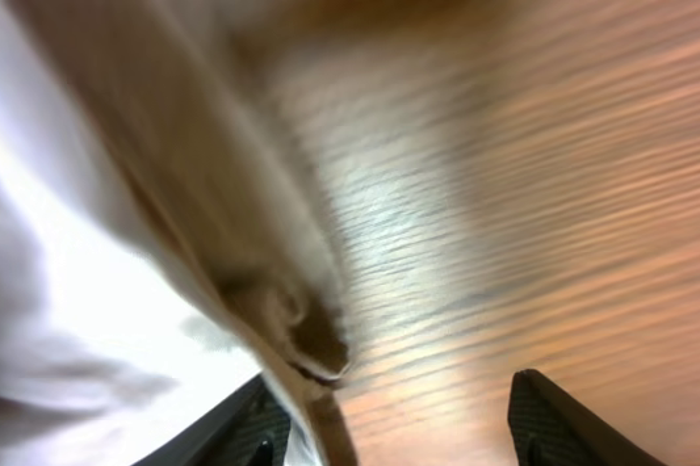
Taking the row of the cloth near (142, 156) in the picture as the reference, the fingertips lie below it.
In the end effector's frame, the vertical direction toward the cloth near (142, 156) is up.
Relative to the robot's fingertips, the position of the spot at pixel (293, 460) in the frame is lower.
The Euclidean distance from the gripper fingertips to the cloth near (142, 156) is 7.7 cm.
